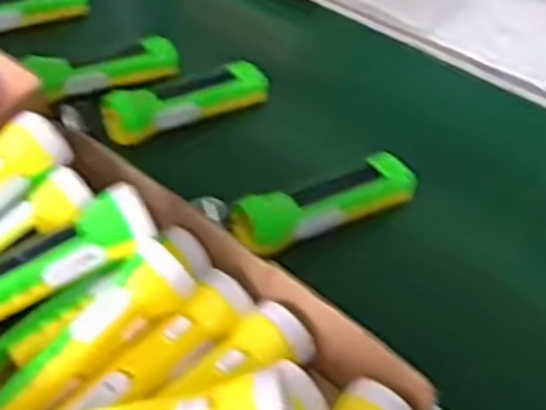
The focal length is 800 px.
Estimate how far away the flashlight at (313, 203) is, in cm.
70.7
